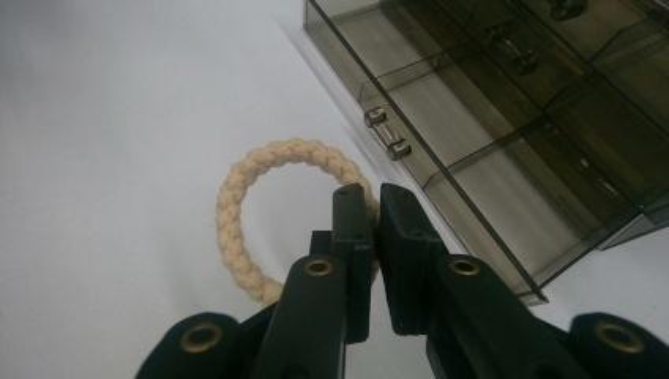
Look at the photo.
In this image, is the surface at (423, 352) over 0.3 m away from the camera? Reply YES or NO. NO
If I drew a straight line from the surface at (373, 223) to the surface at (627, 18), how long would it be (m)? 0.147 m
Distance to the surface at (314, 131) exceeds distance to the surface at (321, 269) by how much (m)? 0.143 m
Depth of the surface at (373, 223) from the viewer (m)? 0.092 m
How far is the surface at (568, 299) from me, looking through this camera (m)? 0.183 m
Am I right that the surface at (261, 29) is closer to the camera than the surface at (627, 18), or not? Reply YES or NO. NO
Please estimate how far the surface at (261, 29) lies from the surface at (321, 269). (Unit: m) 0.226 m
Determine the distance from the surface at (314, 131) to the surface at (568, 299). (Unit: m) 0.169 m
